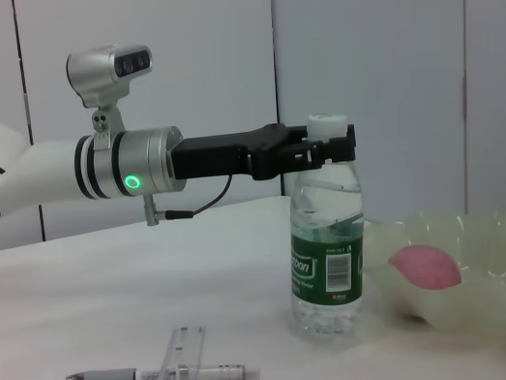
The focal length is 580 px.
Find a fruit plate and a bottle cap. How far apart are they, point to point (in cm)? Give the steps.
Fruit plate: at (490, 246), depth ≈ 61.4 cm
Bottle cap: at (324, 127), depth ≈ 45.7 cm
Gap across the image ≈ 22.8 cm
Depth gap = 61.4 − 45.7 = 15.7 cm
Distance = √(gap across the image² + depth gap²) = √(22.8² + 15.7²) = 27.7 cm
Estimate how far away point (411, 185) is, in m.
0.76
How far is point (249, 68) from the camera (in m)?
0.98
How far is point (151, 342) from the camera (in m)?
0.53
